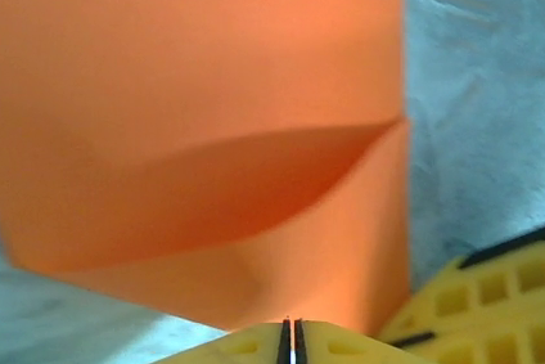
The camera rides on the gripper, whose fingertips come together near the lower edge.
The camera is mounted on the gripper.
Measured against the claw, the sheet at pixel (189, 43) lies left.
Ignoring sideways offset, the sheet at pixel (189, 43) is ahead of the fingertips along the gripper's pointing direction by 0.02m.
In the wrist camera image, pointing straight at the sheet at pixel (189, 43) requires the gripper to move up.
